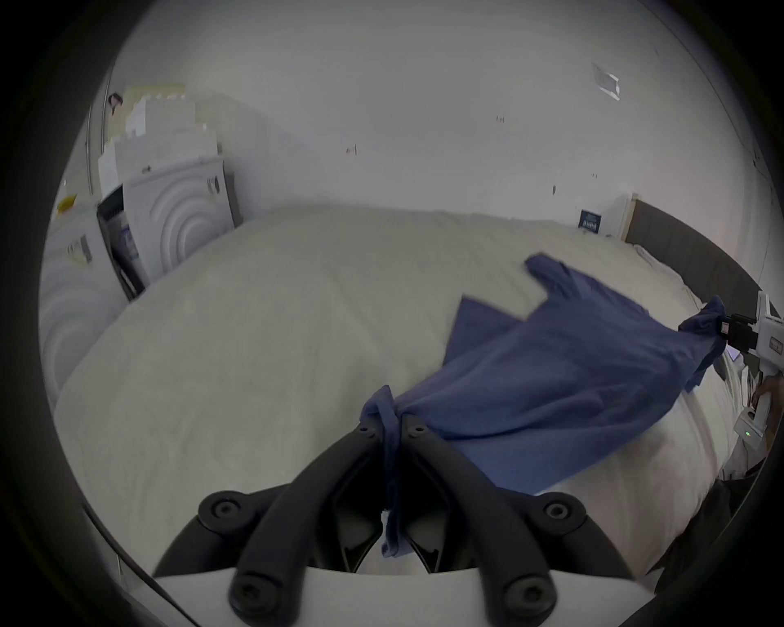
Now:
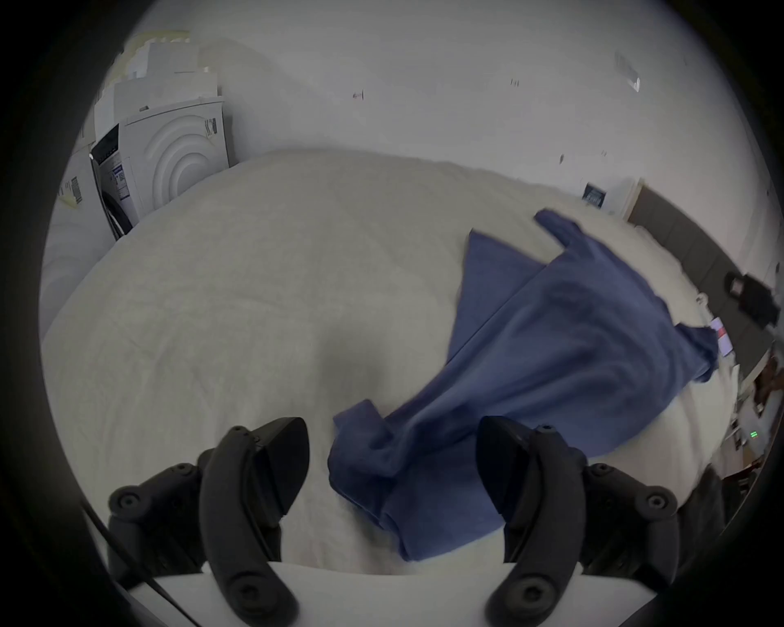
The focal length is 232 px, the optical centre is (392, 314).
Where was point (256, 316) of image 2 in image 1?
[262, 403]
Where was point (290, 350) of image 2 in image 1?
[293, 436]
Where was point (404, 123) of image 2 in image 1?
[396, 174]
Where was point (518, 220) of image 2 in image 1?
[506, 272]
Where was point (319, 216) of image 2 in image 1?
[314, 295]
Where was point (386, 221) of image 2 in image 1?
[376, 297]
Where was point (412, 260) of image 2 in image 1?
[399, 342]
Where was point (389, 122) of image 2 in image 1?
[381, 174]
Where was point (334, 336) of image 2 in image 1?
[329, 423]
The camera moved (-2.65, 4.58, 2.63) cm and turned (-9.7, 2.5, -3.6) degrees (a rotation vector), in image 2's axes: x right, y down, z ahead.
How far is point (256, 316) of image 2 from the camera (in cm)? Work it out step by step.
Match in image 1: (262, 403)
Lens distortion: too large to triangulate
Depth by eye: about 18.1 cm
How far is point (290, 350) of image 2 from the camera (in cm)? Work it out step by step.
Match in image 1: (293, 436)
Lens distortion: too large to triangulate
Depth by eye: about 16.4 cm
